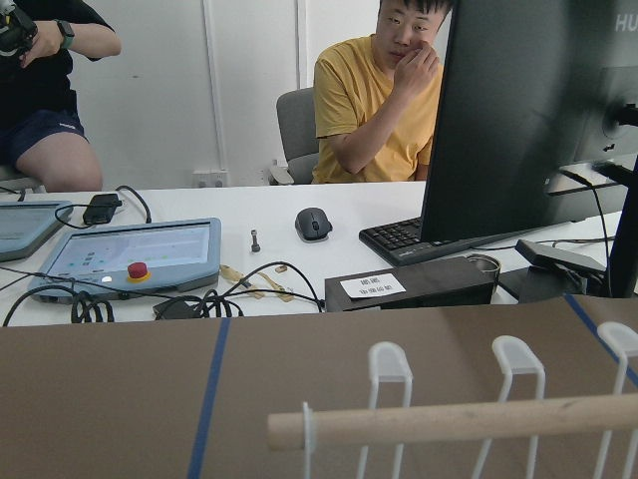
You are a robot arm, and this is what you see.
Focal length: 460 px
* **true distance the surface at <137, 120> to the surface at <246, 282>:** 186.7 centimetres
* **the surface at <499, 24> distance from lens:** 49.2 centimetres
* **3D dist the surface at <139, 422> to the surface at <338, 252>:** 52.6 centimetres
* **the surface at <303, 420> camera distance:** 17.5 centimetres
* **distance from the surface at <499, 24> to the surface at <29, 454>:** 59.8 centimetres
* **lens-to-surface at <29, 454> distance:** 36.8 centimetres
* **depth to the surface at <338, 252>:** 86.9 centimetres
* **distance camera to the surface at <137, 120>:** 231.1 centimetres
